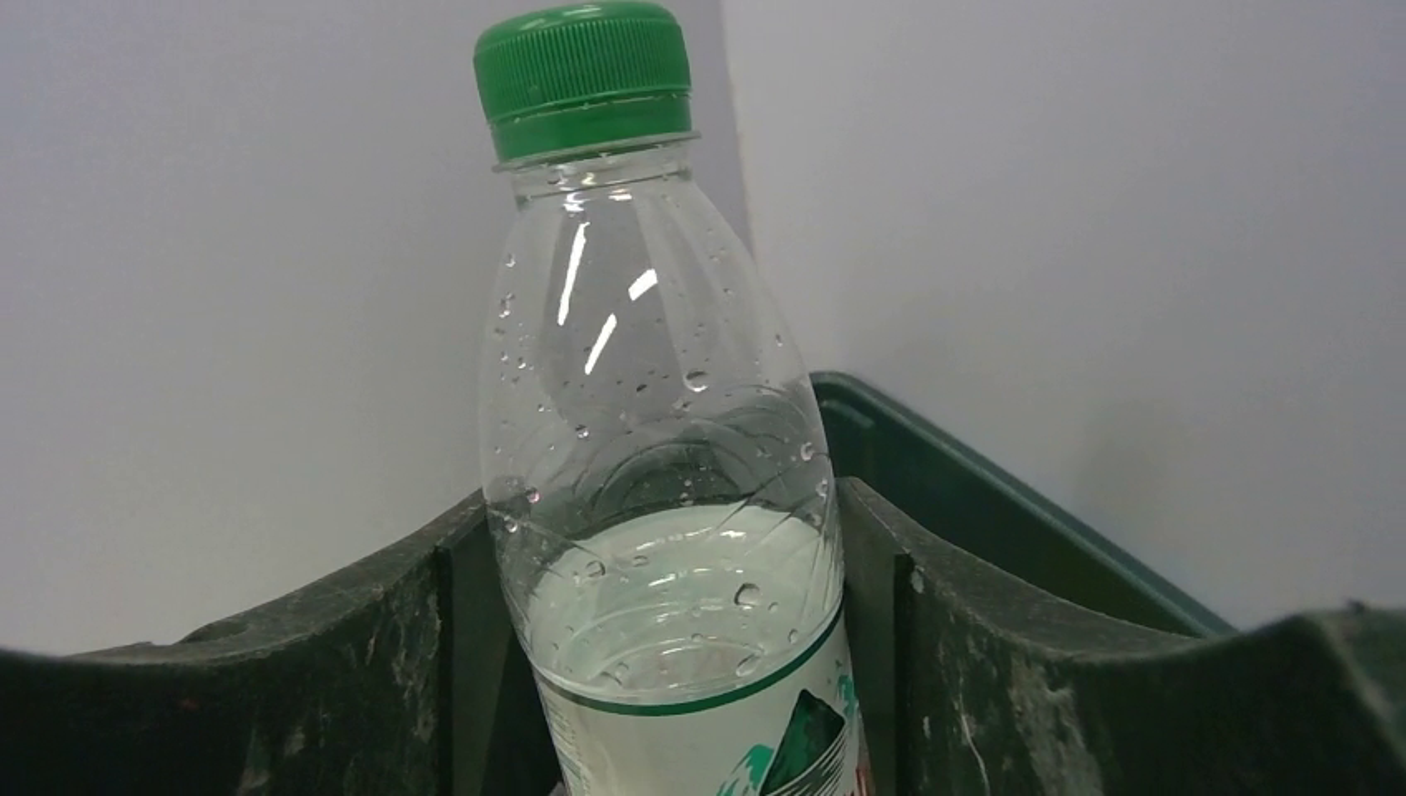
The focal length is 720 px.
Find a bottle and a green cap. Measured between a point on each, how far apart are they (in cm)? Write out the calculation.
Bottle: pixel (660, 496), depth ~ 10.7 cm
Green cap: pixel (577, 65), depth ~ 9.9 cm
Gap in the image plane ~ 6.2 cm
Depth gap = 10.7 - 9.9 = 0.8 cm
Distance = sqrt(gap in the image plane**2 + depth gap**2) = sqrt(6.2**2 + 0.8**2) = 6.3 cm
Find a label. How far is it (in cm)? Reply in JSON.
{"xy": [763, 738], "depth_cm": 11.0}
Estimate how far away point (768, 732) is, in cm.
11.1
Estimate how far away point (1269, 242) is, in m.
0.21
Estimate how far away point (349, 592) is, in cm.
8.7
